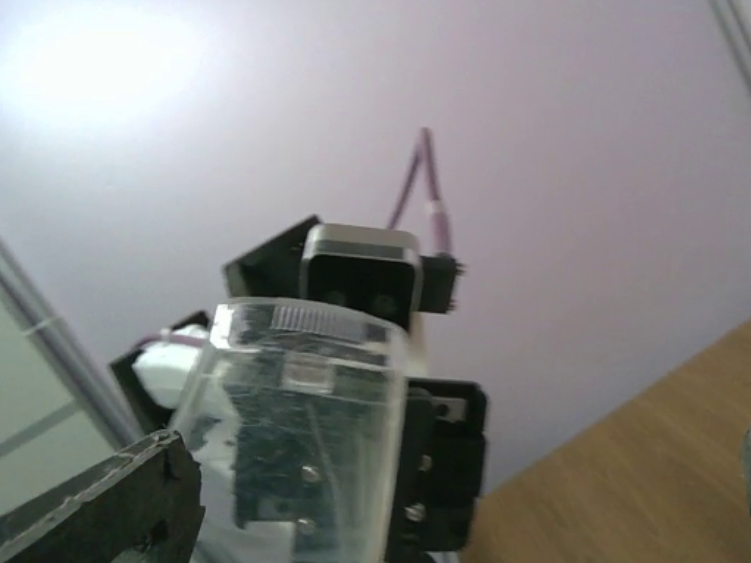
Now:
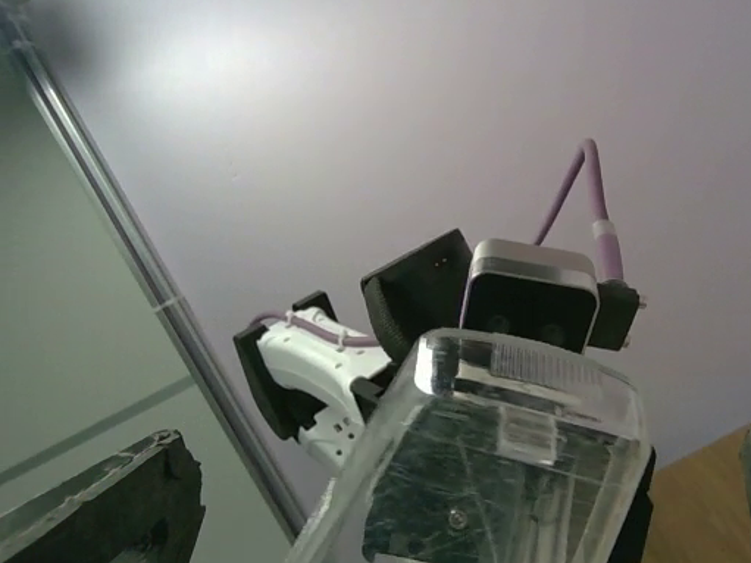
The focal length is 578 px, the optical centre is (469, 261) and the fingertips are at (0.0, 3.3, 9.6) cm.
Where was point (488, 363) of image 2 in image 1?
[269, 320]
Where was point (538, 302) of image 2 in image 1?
[369, 276]
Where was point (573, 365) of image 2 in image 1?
[343, 316]
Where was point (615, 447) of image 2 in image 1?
[379, 375]
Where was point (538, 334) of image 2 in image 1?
[369, 304]
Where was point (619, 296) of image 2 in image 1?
[441, 265]
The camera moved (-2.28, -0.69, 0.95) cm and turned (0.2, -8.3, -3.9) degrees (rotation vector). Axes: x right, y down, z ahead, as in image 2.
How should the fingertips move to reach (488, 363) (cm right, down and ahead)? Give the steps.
Match in image 1: (269, 320)
Lens distortion: small
With the camera's turn undone = (269, 320) rotated by (-0.2, 8.3, 3.9) degrees = (355, 309)
Shift in x = 355 - 488 = -133 px
Pixels from centre = 355 - 469 = -114 px
Depth = (focal length * move right - pixels from centre * move ahead) / shift = (578 * (-2.28) - (-114) * 0.95) / (-133) = (-1317.84 - (-108.3)) / (-133) = -1209.54 / (-133) = 9.1 cm
Right of the camera = (x - centre x) * depth / focal length = (488 - 469) * 9.1 / 578 = 0.3 cm
Down from the camera = (y - centre y) * depth / focal length = (363 - 261) * 9.1 / 578 = 1.6 cm
From the fingertips = (right, down, depth) - fingertips = (0.3, 1.6, 9.1) - (0.0, 3.3, 9.6) = (0.3, -1.7, -0.5) cm
Between the fingers? maybe
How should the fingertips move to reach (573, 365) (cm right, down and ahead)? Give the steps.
Match in image 1: (343, 316)
Lens distortion: small
With the camera's turn undone = (343, 316) rotated by (-0.2, 8.3, 3.9) degrees = (425, 311)
Shift in x = 425 - 573 = -148 px
Pixels from centre = 425 - 469 = -44 px
Depth = (focal length * move right - pixels from centre * move ahead) / shift = (578 * (-2.28) - (-44) * 0.95) / (-148) = (-1317.84 - (-41.8)) / (-148) = -1276.04 / (-148) = 8.6 cm
Right of the camera = (x - centre x) * depth / focal length = (573 - 469) * 8.6 / 578 = 1.5 cm
Down from the camera = (y - centre y) * depth / focal length = (365 - 261) * 8.6 / 578 = 1.5 cm
From the fingertips = (right, down, depth) - fingertips = (1.5, 1.5, 8.6) - (0.0, 3.3, 9.6) = (1.5, -1.8, -1.0) cm
Between the fingers? no
